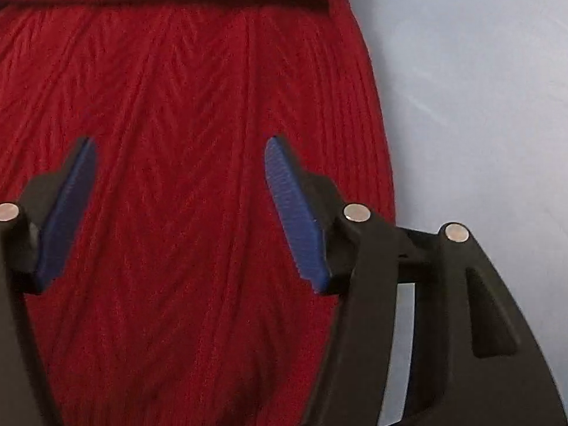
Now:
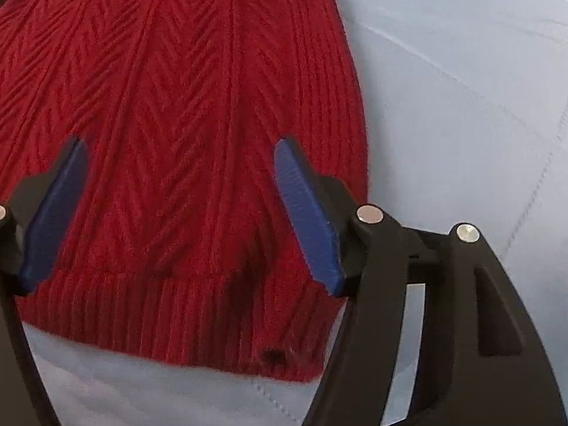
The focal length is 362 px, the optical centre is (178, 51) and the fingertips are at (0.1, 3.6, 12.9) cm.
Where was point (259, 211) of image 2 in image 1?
[260, 342]
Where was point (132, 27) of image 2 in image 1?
[127, 77]
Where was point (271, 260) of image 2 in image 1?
[268, 396]
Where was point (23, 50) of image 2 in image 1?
[2, 92]
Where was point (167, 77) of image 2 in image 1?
[168, 142]
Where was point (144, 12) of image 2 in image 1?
[142, 57]
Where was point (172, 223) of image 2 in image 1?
[161, 349]
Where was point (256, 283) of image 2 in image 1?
[249, 423]
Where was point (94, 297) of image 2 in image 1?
[73, 411]
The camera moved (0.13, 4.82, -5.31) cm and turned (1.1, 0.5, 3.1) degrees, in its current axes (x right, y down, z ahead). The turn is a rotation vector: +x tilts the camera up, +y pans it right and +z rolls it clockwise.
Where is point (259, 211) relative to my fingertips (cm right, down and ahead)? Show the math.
In image 1: (260, 342)
Lens distortion: too large to triangulate
Depth by eye ≈ 17.7 cm
Right of the camera ≈ 4.3 cm
Down from the camera ≈ 8.6 cm
From the fingertips = (right, down, depth) − fingertips = (4.3, 8.6, 17.7) − (0.1, 3.6, 12.9) = (4.2, 5.0, 4.8) cm
Between the fingers? no
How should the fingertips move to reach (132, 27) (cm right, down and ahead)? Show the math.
In image 1: (127, 77)
Lens distortion: small
Without the rotation = (127, 77) rotated by (-1.1, -0.5, -3.1) degrees = (125, 87)
Shift in y = 87 − 27 = 60 px
Pixels from centre = 87 − 51 = 36 px
Depth = (focal length × move down − pixels from centre × move ahead) / shift = (362 × 4.82 − 36 × (-5.31)) / 60 = (1744.84 − (-191.16)) / 60 = 1936 / 60 = 32.3 cm
Right of the camera = (x − centre x) × depth / focal length = (132 − 178) × 32.3 / 362 = -4.1 cm
Down from the camera = (y − centre y) × depth / focal length = (27 − 51) × 32.3 / 362 = -2.1 cm
From the fingertips = (right, down, depth) − fingertips = (-4.1, -2.1, 32.3) − (0.1, 3.6, 12.9) = (-4.2, -5.7, 19.4) cm
Between the fingers? no
